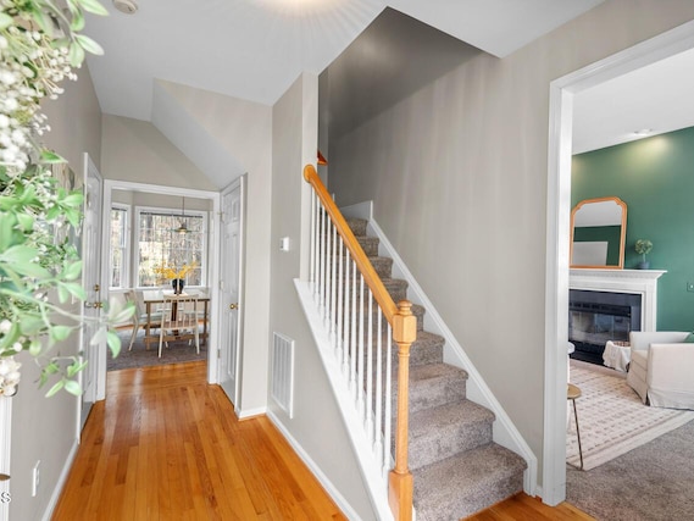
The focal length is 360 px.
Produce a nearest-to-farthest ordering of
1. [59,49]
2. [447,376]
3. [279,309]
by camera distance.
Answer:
[59,49]
[447,376]
[279,309]

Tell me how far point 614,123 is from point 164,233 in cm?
795

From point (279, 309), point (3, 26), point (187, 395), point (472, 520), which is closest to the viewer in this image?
point (3, 26)

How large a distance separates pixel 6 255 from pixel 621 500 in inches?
116

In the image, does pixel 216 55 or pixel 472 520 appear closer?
pixel 472 520

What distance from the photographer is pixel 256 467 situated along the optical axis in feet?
8.11

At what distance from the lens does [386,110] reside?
12.0ft

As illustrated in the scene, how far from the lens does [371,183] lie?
3.88 m

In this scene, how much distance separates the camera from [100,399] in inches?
143

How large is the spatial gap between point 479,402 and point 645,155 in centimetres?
453

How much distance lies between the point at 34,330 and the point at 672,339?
17.8ft

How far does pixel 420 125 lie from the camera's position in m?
3.19

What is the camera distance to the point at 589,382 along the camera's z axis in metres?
4.27

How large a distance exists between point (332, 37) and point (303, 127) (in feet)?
2.14

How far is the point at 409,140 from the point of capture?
3327mm

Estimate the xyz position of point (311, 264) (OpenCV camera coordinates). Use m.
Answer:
(-0.26, 0.03, 2.69)

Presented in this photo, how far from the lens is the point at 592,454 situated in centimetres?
258

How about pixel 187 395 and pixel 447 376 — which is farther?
pixel 187 395

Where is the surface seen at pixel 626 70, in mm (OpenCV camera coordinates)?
(1434, -977, 1809)

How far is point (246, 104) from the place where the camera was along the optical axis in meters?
3.27

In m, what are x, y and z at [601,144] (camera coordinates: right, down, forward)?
(3.62, -1.64, 5.02)

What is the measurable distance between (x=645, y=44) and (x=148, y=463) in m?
3.78

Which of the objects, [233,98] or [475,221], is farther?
[233,98]
